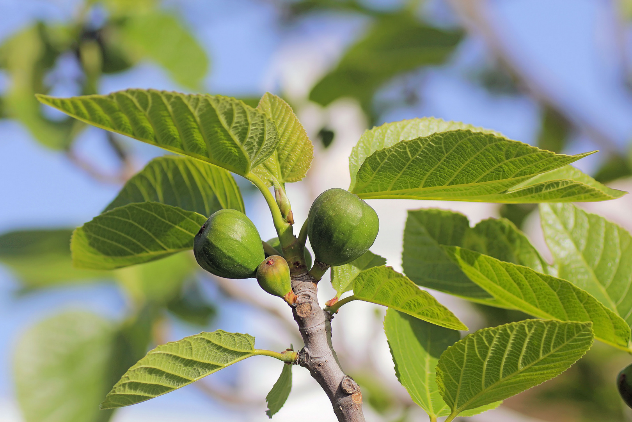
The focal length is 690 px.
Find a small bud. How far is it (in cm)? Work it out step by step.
Pixel: (276, 278)
Edge pixels: (265, 258), (290, 304)
Size in the image = sqrt((290 - 265)**2 + (304 - 258)**2) = 52 px
True size ~ 2.3 cm
Distance from the camera = focal length * true size / size in the image = 690 * 2.3 / 52 = 30.5 cm
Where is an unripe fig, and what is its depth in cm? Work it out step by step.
Pixel: (340, 227)
Edge pixels: (335, 265), (345, 190)
Size in the image = sqrt((345 - 335)**2 + (265 - 190)**2) = 76 px
True size ~ 3.5 cm
Distance from the camera = focal length * true size / size in the image = 690 * 3.5 / 76 = 31.8 cm
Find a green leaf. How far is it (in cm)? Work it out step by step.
Pixel: (468, 171)
Edge pixels: (360, 167), (622, 192)
Size in the image = sqrt((622 - 360)**2 + (192 - 167)**2) = 263 px
True size ~ 11.9 cm
Distance from the camera = focal length * true size / size in the image = 690 * 11.9 / 263 = 31.2 cm
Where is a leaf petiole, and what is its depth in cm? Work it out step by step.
Pixel: (274, 211)
Edge pixels: (251, 171), (291, 244)
Size in the image = sqrt((291 - 251)**2 + (244 - 171)**2) = 83 px
True size ~ 3.9 cm
Distance from the camera = focal length * true size / size in the image = 690 * 3.9 / 83 = 32.4 cm
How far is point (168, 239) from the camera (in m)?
0.354
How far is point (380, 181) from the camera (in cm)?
32.7
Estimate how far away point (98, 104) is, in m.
0.292
